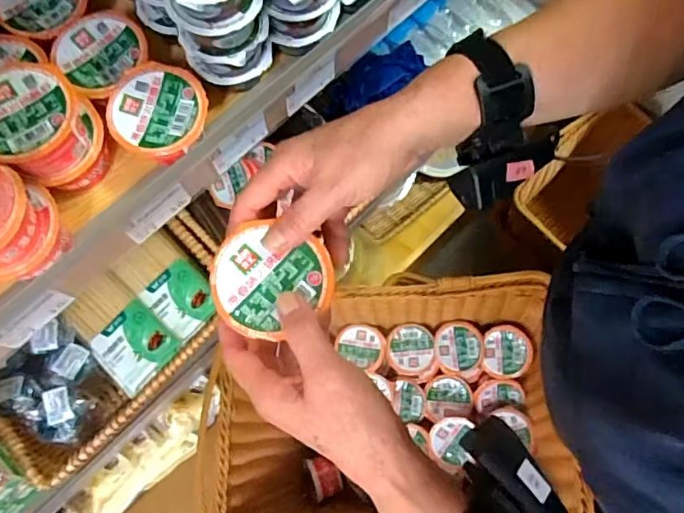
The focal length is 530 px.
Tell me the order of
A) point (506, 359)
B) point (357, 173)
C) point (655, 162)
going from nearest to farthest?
point (655, 162) < point (357, 173) < point (506, 359)

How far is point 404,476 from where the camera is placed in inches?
11.37

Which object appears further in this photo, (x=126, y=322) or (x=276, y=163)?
(x=126, y=322)

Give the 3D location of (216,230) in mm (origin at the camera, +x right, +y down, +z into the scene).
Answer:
(-178, -37, 760)

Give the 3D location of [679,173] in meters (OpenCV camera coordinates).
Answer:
(0.144, -0.035, 0.227)

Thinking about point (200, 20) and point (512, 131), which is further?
point (200, 20)

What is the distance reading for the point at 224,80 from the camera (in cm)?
43.7

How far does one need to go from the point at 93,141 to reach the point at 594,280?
1.201ft

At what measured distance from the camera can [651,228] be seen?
0.247 meters

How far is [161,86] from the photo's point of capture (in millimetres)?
420

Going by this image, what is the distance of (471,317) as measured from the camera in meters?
0.822

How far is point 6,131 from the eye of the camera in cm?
36.2

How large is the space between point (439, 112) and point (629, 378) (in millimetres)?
175

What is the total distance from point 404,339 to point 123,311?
0.405 metres

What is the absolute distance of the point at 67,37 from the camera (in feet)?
1.418

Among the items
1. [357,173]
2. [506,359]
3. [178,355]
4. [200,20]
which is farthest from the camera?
[506,359]

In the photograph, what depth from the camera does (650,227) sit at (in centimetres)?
24.8

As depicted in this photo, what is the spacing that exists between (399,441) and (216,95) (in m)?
0.320

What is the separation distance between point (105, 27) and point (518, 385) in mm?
687

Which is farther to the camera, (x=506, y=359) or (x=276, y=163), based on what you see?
(x=506, y=359)

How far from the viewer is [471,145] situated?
34.7 centimetres

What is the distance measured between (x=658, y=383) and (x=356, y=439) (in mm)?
151

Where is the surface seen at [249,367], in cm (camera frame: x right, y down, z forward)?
(-5.7, 6.8, 33.0)
